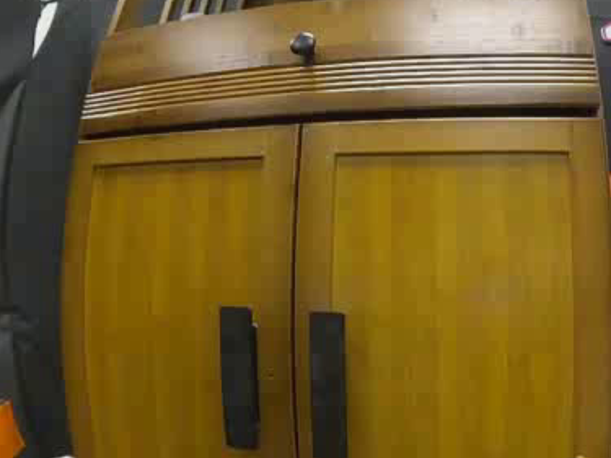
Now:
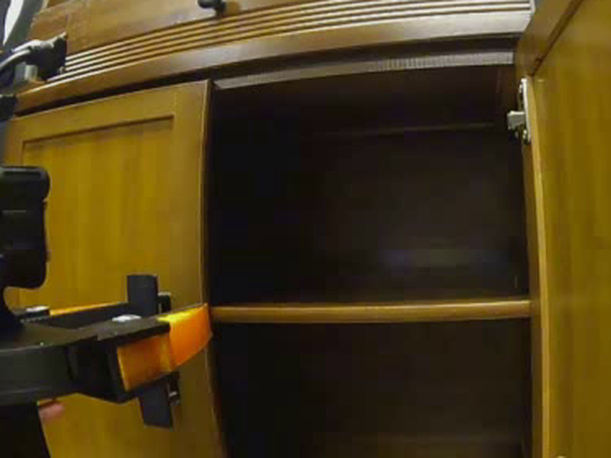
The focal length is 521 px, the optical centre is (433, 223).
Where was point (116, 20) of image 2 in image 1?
[194, 55]
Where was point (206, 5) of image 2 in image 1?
[296, 52]
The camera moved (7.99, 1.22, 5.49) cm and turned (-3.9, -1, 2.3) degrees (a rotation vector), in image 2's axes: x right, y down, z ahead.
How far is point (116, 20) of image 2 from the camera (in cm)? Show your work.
Match in image 1: (194, 55)
Lens distortion: too large to triangulate
Depth by eye ≈ 46.0 cm
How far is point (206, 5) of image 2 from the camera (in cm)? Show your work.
Match in image 1: (296, 52)
Lens distortion: too large to triangulate
Depth by eye ≈ 43.1 cm
